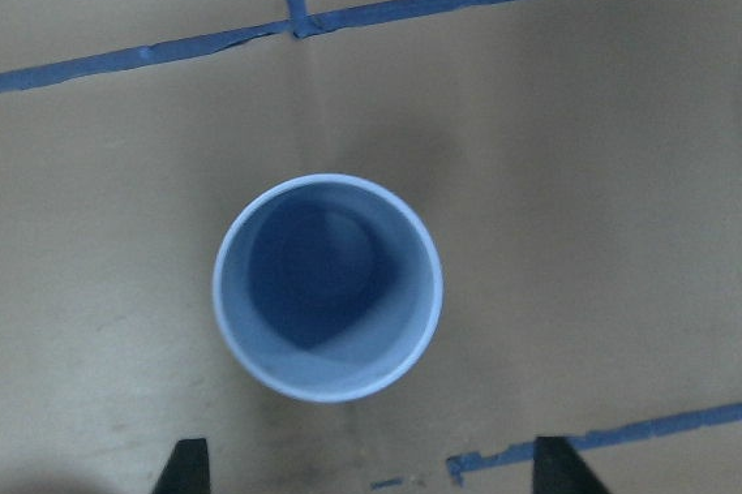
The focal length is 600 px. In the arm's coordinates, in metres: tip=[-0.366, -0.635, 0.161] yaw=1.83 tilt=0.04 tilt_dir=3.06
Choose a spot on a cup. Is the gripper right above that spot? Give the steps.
Cup: at (329, 282)
Going straight down, the gripper lands at: (363, 395)
Offset right in the image ≈ -0.011 m
Offset up in the image ≈ 0.022 m
Image right, in the arm's axes = (cos(yaw), sin(yaw)) = (cos(1.83), sin(1.83)) = (-0.256, 0.967)
Image up, in the arm's axes = (-sin(yaw), cos(yaw)) = (-0.967, -0.256)
Move = offset right × image right + offset up × image up = -0.011 × (-0.256, 0.967) + 0.022 × (-0.967, -0.256) = (-0.018, -0.016) m
New position = tip + move = (-0.366, -0.635) + (-0.018, -0.016) = (-0.384, -0.651) m
Distance to move = √((-0.018)² + (-0.016)²) = 0.024 m
Lined up (within 0.02 m)? 0.024 ≥ 0.02, so no
